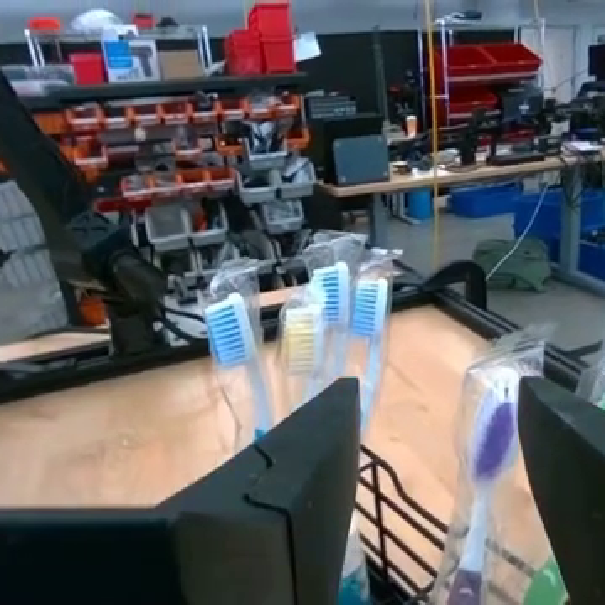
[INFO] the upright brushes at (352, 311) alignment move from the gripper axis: Left by 2.7 cm, then down by 3.6 cm
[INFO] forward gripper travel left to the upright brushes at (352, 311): 14.0 cm
